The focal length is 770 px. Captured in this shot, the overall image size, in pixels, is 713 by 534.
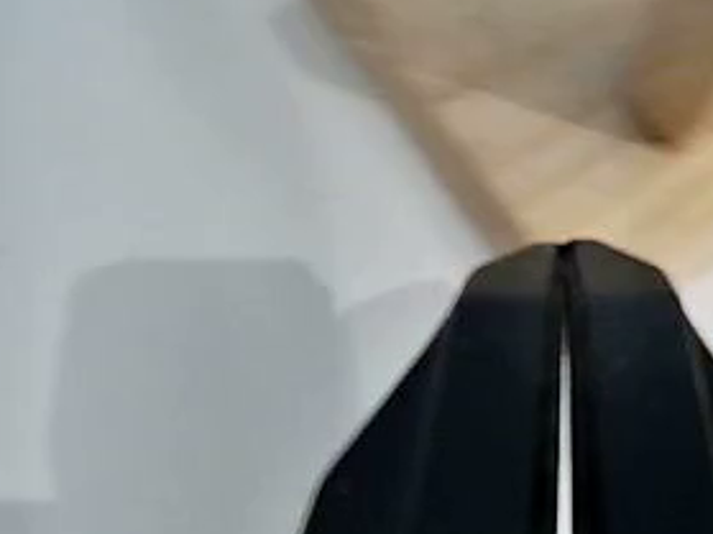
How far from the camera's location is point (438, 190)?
0.157m

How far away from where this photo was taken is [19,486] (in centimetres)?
14.4

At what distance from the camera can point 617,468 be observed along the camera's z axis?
6.1cm

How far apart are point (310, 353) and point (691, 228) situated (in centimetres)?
7.3

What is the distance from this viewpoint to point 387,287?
15.0 cm

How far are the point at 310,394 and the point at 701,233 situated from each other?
0.247 feet

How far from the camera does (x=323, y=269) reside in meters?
0.153

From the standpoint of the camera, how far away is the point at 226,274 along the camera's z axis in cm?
15.5

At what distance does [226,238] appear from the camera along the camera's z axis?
0.520 feet

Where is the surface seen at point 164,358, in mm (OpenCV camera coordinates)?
(-33, 16, 150)

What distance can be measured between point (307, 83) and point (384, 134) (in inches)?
0.82

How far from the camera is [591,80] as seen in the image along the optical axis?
142mm

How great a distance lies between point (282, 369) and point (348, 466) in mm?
79

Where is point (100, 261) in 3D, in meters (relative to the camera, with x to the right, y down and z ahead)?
(-0.046, -0.001, 0.159)

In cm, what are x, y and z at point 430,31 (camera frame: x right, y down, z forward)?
(1.4, -4.6, 15.0)

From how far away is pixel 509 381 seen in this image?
0.232ft

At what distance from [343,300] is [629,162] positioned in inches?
2.34
